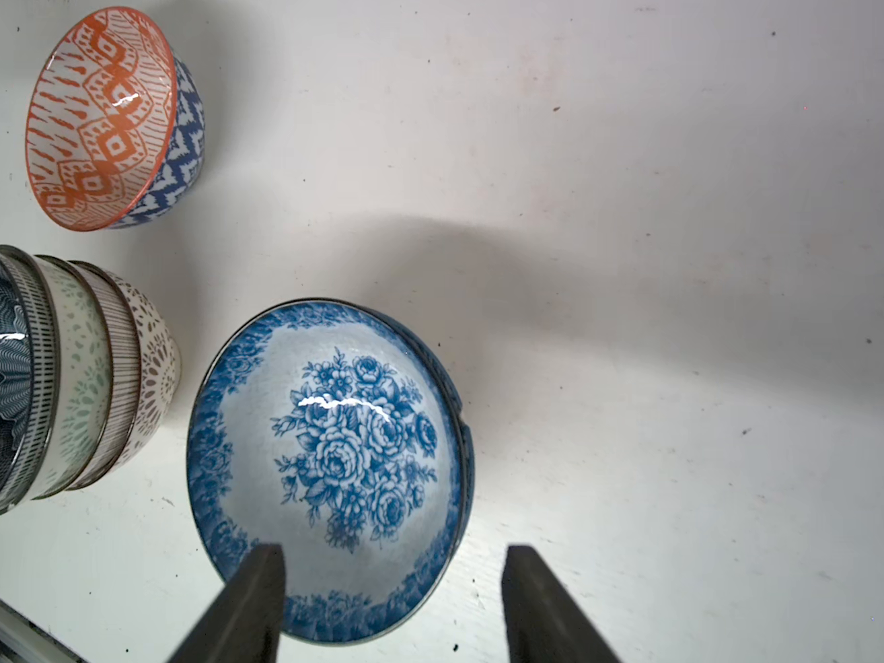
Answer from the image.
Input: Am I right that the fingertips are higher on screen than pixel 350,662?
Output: yes
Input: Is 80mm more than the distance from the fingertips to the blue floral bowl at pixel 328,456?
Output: no
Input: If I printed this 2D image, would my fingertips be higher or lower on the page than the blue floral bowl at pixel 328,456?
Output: lower
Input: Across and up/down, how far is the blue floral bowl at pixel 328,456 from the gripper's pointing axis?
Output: left 28mm / down 70mm
